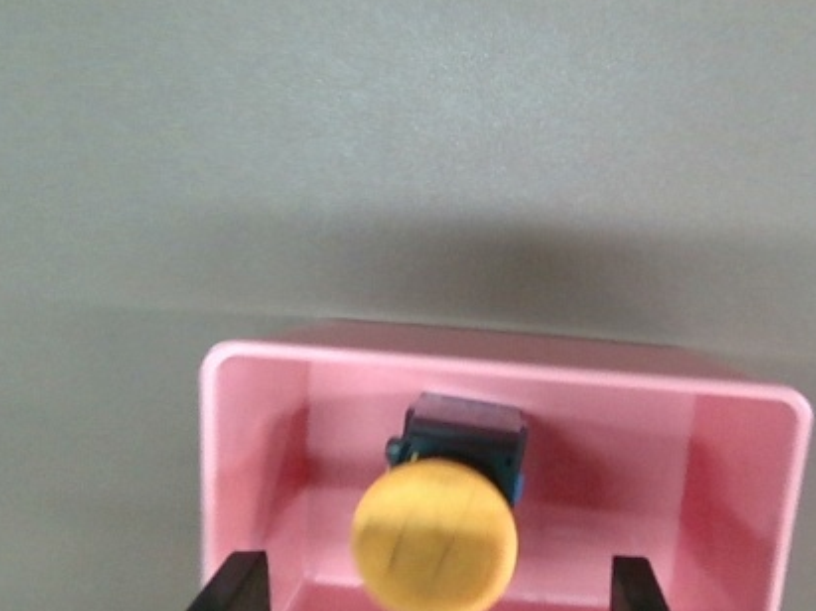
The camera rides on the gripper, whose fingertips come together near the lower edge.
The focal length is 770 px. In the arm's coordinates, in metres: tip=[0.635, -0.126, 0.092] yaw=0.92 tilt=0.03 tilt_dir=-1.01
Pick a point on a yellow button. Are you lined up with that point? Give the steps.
Yellow button: at (435, 530)
Where the gripper would land: (447, 571)
Error right in the picture ≈ -0.002 m
Error up in the picture ≈ 0.010 m
Picture right, in the arm's axes = (cos(yaw), sin(yaw)) = (cos(0.92), sin(0.92)) = (0.606, 0.796)
Picture up, in the arm's axes = (-sin(yaw), cos(yaw)) = (-0.796, 0.606)
Move = error right * picture right + error up * picture up = -0.002 * (0.606, 0.796) + 0.010 * (-0.796, 0.606) = (-0.009, 0.004) m
Target = tip + move = (0.635, -0.126) + (-0.009, 0.004) = (0.626, -0.122) m
Distance to move = sqrt((-0.009)^2 + 0.004^2) = 0.010 m
Lined up (within 0.02 m)? 0.010 < 0.02, so yes
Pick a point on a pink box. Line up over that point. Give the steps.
Pink box: at (664, 457)
Where the gripper would land: (447, 571)
Error right in the picture ≈ 0.067 m
Error up in the picture ≈ -0.003 m
Picture right, in the arm's axes = (cos(yaw), sin(yaw)) = (cos(0.92), sin(0.92)) = (0.606, 0.796)
Picture up, in the arm's axes = (-sin(yaw), cos(yaw)) = (-0.796, 0.606)
Move = error right * picture right + error up * picture up = 0.067 * (0.606, 0.796) + (-0.003) * (-0.796, 0.606) = (0.043, 0.052) m
Target = tip + move = (0.635, -0.126) + (0.043, 0.052) = (0.678, -0.074) m
Distance to move = sqrt(0.043^2 + 0.052^2) = 0.067 m
Lined up before the move (within 0.02 m)? 0.067 >= 0.02, so no
